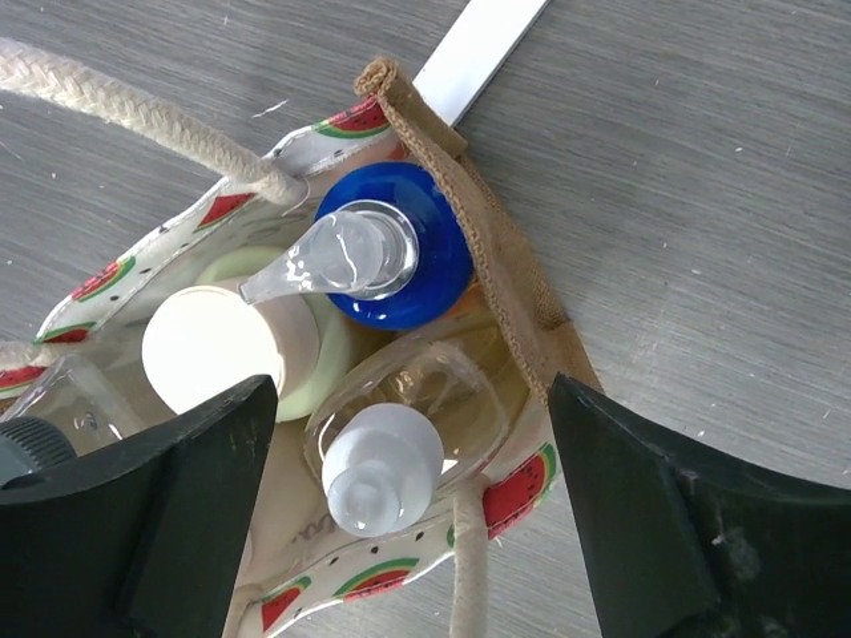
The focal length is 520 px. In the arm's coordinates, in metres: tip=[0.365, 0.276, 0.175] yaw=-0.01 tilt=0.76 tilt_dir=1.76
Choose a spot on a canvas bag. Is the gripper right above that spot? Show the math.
Canvas bag: at (232, 218)
Where the gripper would land: (417, 379)
Error right in the image: about -0.063 m
Error up in the image: about 0.050 m
Image right, in the arm's axes = (cos(yaw), sin(yaw)) = (cos(-0.01), sin(-0.01)) = (1.000, -0.010)
Image up, in the arm's axes = (-sin(yaw), cos(yaw)) = (0.010, 1.000)
Move = error right * image right + error up * image up = -0.063 * (1.000, -0.010) + 0.050 * (0.010, 1.000) = (-0.062, 0.051) m
New position = tip + move = (0.365, 0.276) + (-0.062, 0.051) = (0.303, 0.327) m
Distance to move = sqrt((-0.062)^2 + 0.051^2) = 0.080 m
Lined up (within 0.02 m)? 0.080 >= 0.02, so no
